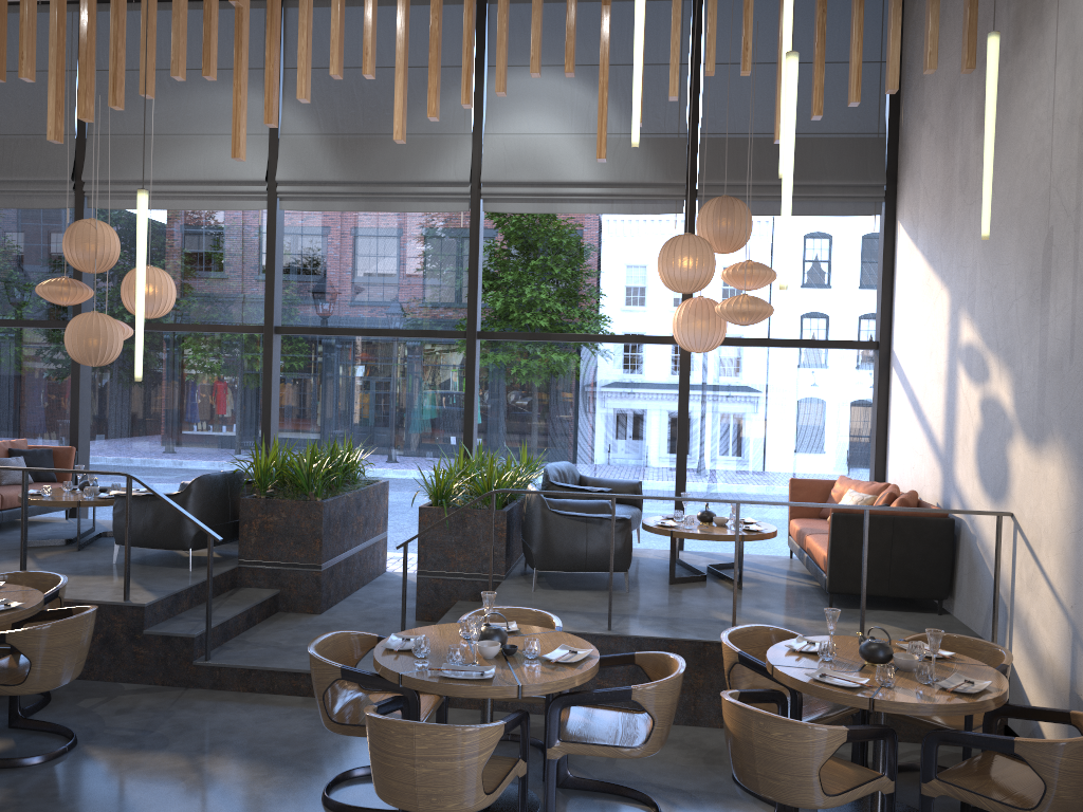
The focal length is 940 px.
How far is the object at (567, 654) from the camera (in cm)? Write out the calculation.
Endpoints: (543, 654), (588, 656)
Real span ≈ 21.5 cm
Span in pixels = √((588 − 543)² + (656 − 654)²) = 45 px
Depth = focal length × real span / span in pixels = 940 × 21.5 / 45 = 449.1 cm
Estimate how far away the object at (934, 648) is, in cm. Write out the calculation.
Endpoints: (926, 628), (932, 683)
Real span ≈ 25.7 cm
Span in pixels = √((932 − 926)² + (683 − 628)²) = 55 px
Depth = focal length × real span / span in pixels = 940 × 25.7 / 55 = 439.2 cm
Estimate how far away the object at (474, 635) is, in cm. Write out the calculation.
Endpoints: (476, 615), (473, 664)
Real span ≈ 22.4 cm
Span in pixels = √((476 − 473)² + (664 − 615)²) = 49 px
Depth = focal length × real span / span in pixels = 940 × 22.4 / 49 = 429.7 cm
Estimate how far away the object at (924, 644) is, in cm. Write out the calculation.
Endpoints: (896, 642), (955, 654)
Real span ≈ 30.7 cm
Span in pixels = √((955 − 896)² + (654 − 642)²) = 60 px
Depth = focal length × real span / span in pixels = 940 × 30.7 / 60 = 481.0 cm
